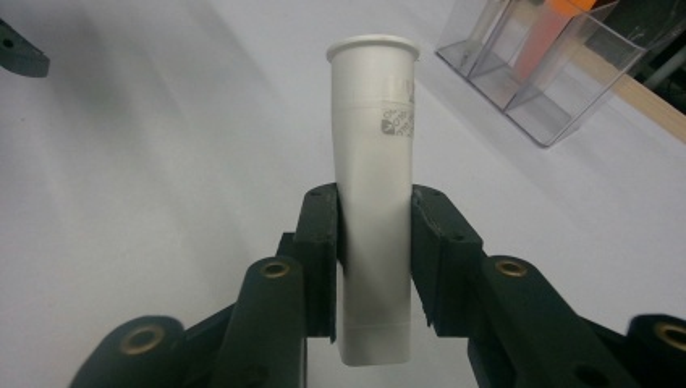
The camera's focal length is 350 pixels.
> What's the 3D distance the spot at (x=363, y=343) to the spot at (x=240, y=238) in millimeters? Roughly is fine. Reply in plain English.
The actual distance between the spot at (x=363, y=343) and the spot at (x=240, y=238) is close to 116mm.
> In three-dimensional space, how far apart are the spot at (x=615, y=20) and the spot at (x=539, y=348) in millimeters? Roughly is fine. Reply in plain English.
A string stretched from the spot at (x=615, y=20) to the spot at (x=539, y=348) would measure 293mm.
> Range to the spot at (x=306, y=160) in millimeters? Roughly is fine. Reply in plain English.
The z-distance from the camera to the spot at (x=306, y=160) is 217mm.
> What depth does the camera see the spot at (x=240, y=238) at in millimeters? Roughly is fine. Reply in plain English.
The z-distance from the camera to the spot at (x=240, y=238) is 182mm.
